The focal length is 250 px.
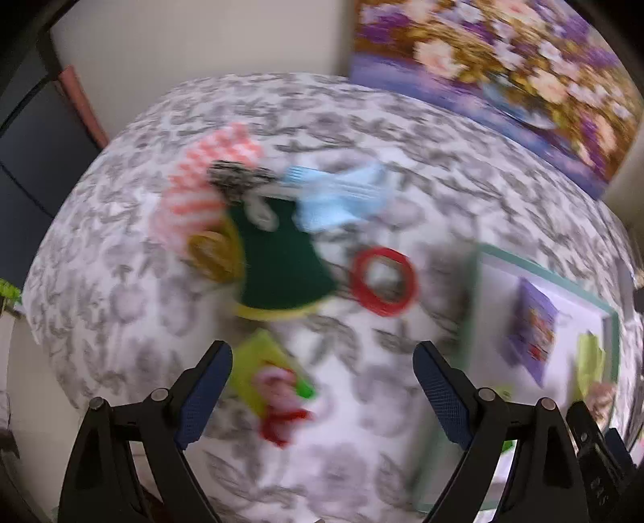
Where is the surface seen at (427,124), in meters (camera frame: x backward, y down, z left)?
(-0.302, -0.234, -0.163)

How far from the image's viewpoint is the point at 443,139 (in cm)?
28.6

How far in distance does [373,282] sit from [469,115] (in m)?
0.382

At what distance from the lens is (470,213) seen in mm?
234

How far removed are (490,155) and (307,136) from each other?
0.276m

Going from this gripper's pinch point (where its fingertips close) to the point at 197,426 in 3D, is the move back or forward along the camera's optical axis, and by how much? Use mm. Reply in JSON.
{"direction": "back", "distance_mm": 63}

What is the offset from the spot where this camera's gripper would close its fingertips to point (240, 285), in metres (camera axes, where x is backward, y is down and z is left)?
(-0.027, -0.029, 0.053)

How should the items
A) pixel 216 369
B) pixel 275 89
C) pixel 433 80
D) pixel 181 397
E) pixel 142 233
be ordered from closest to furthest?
1. pixel 181 397
2. pixel 216 369
3. pixel 142 233
4. pixel 433 80
5. pixel 275 89

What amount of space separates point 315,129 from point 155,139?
0.300 m

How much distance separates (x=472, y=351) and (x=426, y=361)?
0.123m

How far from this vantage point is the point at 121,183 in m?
0.285

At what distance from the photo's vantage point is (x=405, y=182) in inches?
9.89

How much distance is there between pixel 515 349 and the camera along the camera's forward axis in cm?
15.1

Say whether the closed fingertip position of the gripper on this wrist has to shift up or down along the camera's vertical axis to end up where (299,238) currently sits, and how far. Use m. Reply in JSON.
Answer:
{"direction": "up", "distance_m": 0.064}

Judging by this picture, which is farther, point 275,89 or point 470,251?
point 275,89

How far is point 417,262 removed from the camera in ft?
0.703

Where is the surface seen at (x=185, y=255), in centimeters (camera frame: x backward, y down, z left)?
(-21.2, -2.0, 13.0)

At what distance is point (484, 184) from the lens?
251mm

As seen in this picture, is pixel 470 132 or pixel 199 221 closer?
pixel 199 221

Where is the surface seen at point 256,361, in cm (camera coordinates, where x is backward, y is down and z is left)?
(-16.4, 6.0, 4.5)

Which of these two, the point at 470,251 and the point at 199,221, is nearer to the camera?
the point at 199,221

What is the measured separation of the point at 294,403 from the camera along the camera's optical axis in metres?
0.127

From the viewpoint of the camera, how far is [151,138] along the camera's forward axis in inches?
13.01

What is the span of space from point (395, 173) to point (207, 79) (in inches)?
22.03

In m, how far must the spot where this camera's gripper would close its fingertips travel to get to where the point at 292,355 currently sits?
0.067

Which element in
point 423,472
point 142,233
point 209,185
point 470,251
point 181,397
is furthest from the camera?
point 142,233

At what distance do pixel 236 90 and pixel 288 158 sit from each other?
0.300m
